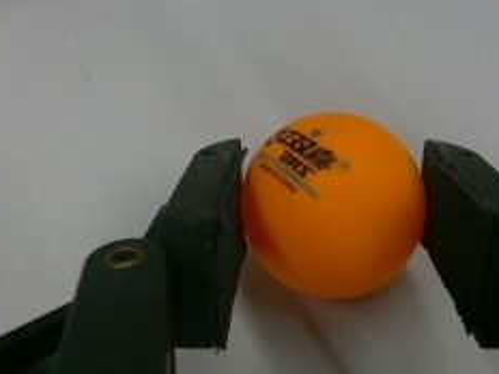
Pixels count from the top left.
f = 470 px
### open gripper how much for the ball within near (334, 188), in cm? A rough figure will do.
~3 centimetres

### What's the depth to the ball within near (334, 188), in cm? A rough figure will do.
~7 centimetres

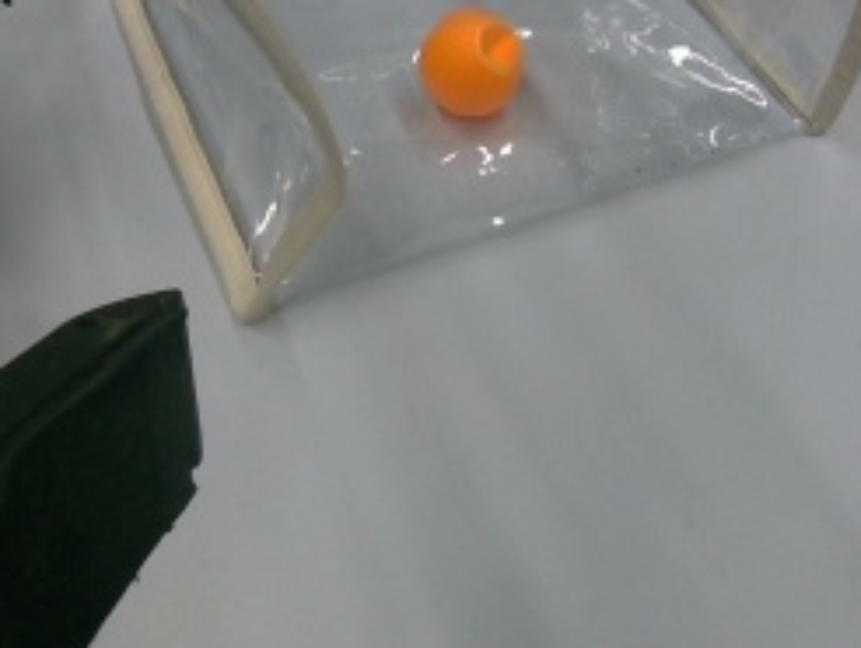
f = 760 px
### open gripper how much for the orange ping-pong ball near (470, 54), in cm? A rough figure will do.
~4 centimetres

### What's the depth to the orange ping-pong ball near (470, 54), in cm? A rough figure will do.
~28 centimetres

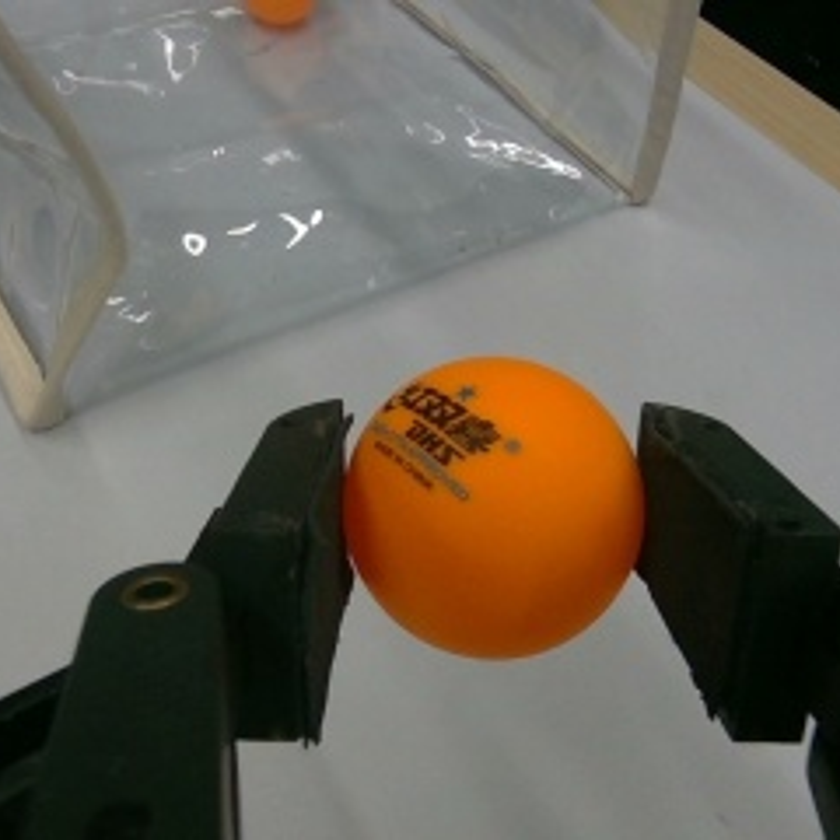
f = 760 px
### What's the depth to the ball within near (495, 481), in cm? A rough figure will do.
~7 centimetres

